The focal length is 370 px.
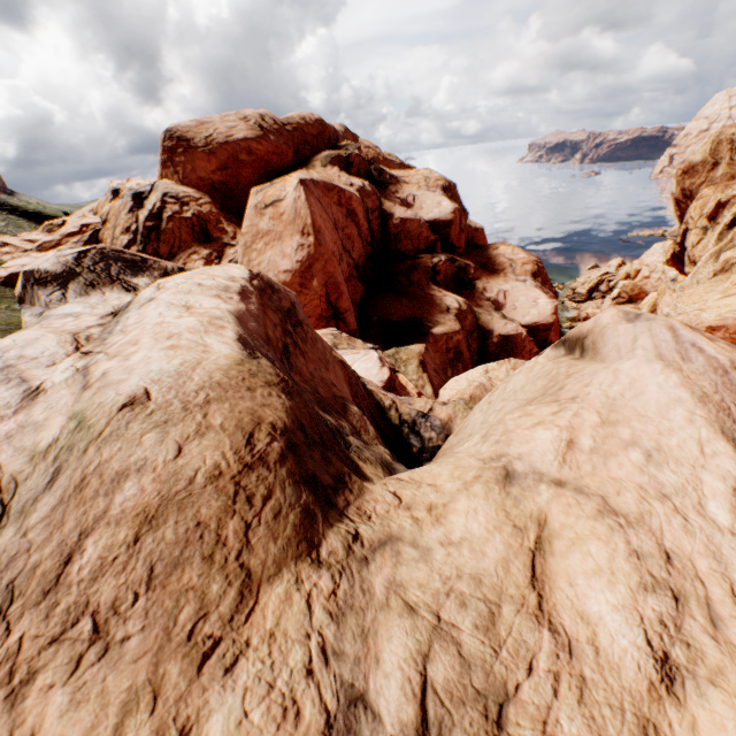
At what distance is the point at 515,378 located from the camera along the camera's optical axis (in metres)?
2.97

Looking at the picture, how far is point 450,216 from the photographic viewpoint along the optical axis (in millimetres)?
40969

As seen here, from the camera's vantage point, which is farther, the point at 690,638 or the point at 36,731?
the point at 690,638

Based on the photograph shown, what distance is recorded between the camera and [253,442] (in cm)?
123

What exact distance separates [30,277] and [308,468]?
2.60 meters

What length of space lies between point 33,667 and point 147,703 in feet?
0.90

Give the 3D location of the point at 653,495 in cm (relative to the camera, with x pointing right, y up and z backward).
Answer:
(110, -49, -141)

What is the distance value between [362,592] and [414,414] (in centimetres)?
406

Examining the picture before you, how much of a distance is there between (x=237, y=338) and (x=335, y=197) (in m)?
33.1

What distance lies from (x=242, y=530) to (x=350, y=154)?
45016 millimetres

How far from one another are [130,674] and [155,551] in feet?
0.83

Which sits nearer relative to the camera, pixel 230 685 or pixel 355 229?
pixel 230 685

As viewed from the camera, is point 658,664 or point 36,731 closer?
point 36,731

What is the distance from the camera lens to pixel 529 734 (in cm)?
88

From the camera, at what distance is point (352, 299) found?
30328 millimetres

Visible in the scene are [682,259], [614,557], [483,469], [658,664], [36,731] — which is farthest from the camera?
[682,259]

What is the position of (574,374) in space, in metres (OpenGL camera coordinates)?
(1.21, -0.04, -2.16)

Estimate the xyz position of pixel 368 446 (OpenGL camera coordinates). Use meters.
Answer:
(0.00, -0.48, -2.25)

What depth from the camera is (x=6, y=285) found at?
31.5 meters

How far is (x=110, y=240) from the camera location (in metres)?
33.9

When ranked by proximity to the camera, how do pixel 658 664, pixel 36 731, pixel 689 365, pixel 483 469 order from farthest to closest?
pixel 689 365
pixel 483 469
pixel 658 664
pixel 36 731

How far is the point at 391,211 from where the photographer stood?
1508 inches

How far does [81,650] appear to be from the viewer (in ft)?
2.77
